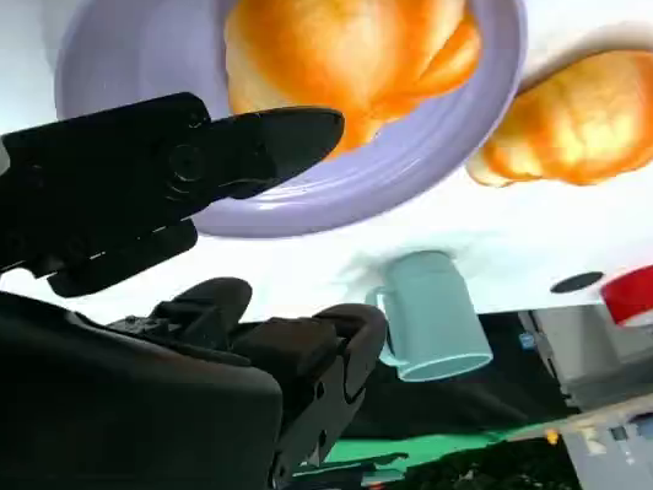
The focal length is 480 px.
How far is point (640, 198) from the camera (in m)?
0.38
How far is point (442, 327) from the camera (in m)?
0.39
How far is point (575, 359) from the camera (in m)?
1.88
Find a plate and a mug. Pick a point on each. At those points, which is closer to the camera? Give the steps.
Plate: at (305, 210), depth: about 29.6 cm
Mug: at (427, 321), depth: about 38.9 cm
Compare the depths: 29.6 < 38.9
Answer: plate
